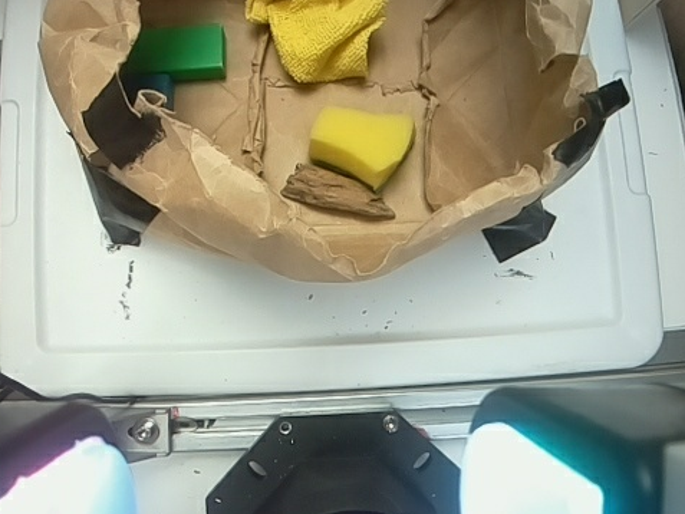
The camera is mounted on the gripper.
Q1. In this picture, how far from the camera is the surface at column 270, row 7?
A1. 276 mm

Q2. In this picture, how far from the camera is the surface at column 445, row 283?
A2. 293 mm

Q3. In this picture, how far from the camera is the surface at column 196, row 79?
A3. 289 mm

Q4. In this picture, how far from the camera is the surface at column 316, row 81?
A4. 296 mm

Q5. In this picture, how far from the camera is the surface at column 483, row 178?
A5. 302 mm

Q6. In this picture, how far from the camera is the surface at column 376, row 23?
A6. 275 mm

